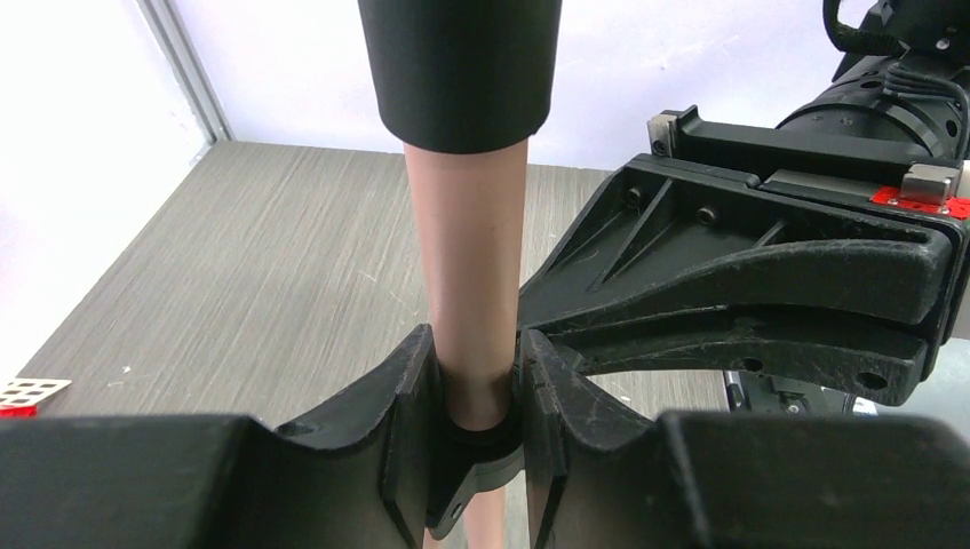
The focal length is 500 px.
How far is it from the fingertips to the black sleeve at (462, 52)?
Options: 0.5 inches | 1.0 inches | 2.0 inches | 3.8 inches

3.8 inches

